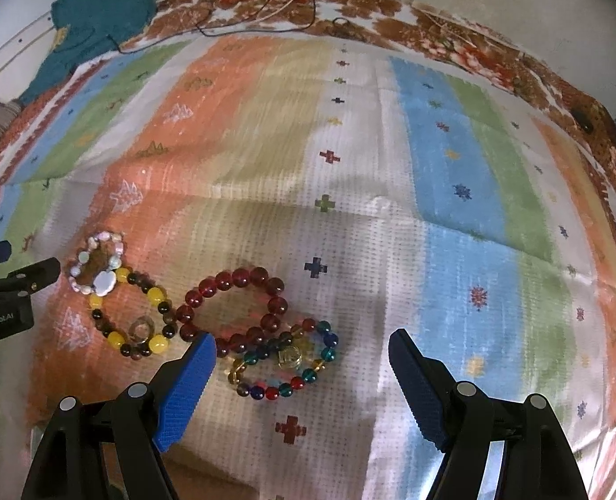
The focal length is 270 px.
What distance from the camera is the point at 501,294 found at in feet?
0.659

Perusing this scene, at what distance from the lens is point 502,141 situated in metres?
0.317

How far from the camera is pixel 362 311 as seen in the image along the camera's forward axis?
18.7 centimetres

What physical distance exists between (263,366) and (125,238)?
0.162 m

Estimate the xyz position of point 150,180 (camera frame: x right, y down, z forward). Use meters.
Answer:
(-0.153, -0.070, 0.228)

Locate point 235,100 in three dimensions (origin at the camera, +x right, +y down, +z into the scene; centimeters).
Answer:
(-8.8, -18.6, 29.2)

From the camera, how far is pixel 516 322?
0.623 ft

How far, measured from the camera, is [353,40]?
424 millimetres

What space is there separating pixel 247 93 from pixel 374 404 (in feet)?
1.164

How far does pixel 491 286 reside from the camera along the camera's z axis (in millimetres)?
203

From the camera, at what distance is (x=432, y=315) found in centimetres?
18.8

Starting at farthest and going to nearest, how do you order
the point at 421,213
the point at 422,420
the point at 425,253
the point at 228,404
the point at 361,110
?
1. the point at 361,110
2. the point at 421,213
3. the point at 425,253
4. the point at 228,404
5. the point at 422,420

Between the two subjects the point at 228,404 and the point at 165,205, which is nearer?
the point at 228,404

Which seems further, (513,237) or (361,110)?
(361,110)

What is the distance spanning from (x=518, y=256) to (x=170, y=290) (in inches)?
12.75

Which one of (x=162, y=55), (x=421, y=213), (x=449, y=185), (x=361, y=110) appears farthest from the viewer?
(x=162, y=55)

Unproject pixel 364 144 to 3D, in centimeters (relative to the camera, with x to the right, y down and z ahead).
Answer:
(5.9, -11.0, 26.5)

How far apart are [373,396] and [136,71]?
0.583 m

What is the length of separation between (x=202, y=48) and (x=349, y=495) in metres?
0.624

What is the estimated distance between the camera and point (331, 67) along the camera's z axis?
13.64 inches

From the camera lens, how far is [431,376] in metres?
0.080

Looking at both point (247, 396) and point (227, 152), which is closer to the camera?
point (247, 396)

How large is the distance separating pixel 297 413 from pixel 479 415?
127 millimetres
